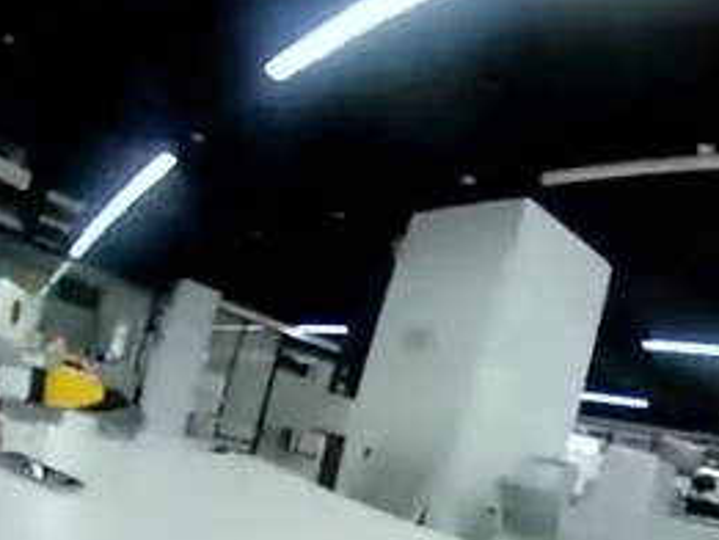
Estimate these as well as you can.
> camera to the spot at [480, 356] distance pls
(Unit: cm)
306 cm
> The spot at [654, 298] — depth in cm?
402 cm
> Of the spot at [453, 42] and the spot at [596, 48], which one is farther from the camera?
the spot at [453, 42]
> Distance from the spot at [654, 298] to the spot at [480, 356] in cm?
187 cm
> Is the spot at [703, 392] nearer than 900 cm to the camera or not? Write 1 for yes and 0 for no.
1
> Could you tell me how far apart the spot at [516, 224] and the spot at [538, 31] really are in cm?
128 cm
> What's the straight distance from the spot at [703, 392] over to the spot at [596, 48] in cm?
340 cm
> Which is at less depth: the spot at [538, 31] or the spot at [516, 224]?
the spot at [538, 31]
